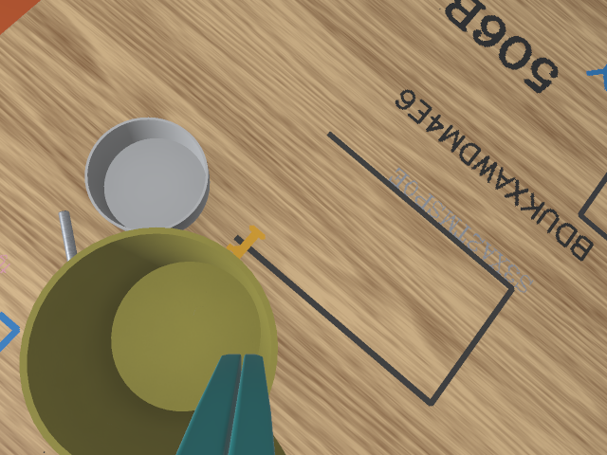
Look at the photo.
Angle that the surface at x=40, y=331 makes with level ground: 90 degrees
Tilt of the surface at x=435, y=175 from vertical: 90 degrees
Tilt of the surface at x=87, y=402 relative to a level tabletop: 90 degrees
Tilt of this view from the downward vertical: 12 degrees
